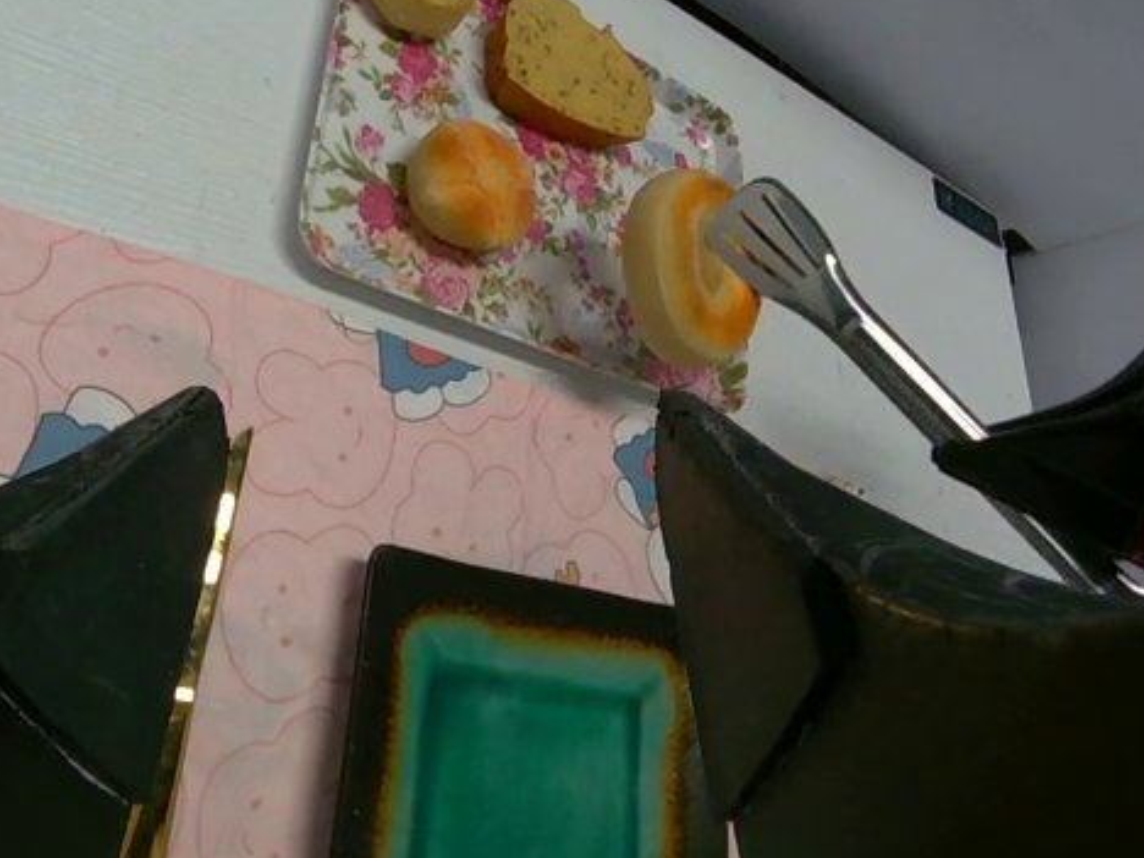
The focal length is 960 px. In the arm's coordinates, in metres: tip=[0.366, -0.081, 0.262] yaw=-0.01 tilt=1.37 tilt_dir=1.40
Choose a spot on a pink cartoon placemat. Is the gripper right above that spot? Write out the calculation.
Pink cartoon placemat: at (25, 370)
Where the gripper would land: (26, 592)
Offset right in the image ≈ -0.015 m
Offset up in the image ≈ 0.078 m
Image right, in the arm's axes = (cos(yaw), sin(yaw)) = (cos(-0.01), sin(-0.01)) = (1.000, -0.010)
Image up, in the arm's axes = (-sin(yaw), cos(yaw)) = (0.010, 1.000)
Move = offset right × image right + offset up × image up = -0.015 × (1.000, -0.010) + 0.078 × (0.010, 1.000) = (-0.014, 0.078) m
Target = tip + move = (0.366, -0.081) + (-0.014, 0.078) = (0.352, -0.003) m
Distance to move = √((-0.014)² + 0.078²) = 0.079 m
Lined up (within 0.02 m)? 0.079 ≥ 0.02, so no
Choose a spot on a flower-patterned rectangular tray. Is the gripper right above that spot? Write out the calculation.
Flower-patterned rectangular tray: at (348, 113)
Where the gripper would land: (26, 592)
Offset right in the image ≈ 0.103 m
Offset up in the image ≈ 0.234 m
Image right, in the arm's axes = (cos(yaw), sin(yaw)) = (cos(-0.01), sin(-0.01)) = (1.000, -0.010)
Image up, in the arm's axes = (-sin(yaw), cos(yaw)) = (0.010, 1.000)
Move = offset right × image right + offset up × image up = 0.103 × (1.000, -0.010) + 0.234 × (0.010, 1.000) = (0.105, 0.233) m
Target = tip + move = (0.366, -0.081) + (0.105, 0.233) = (0.471, 0.152) m
Distance to move = √(0.105² + 0.233²) = 0.256 m
Lined up (within 0.02 m)? 0.256 ≥ 0.02, so no
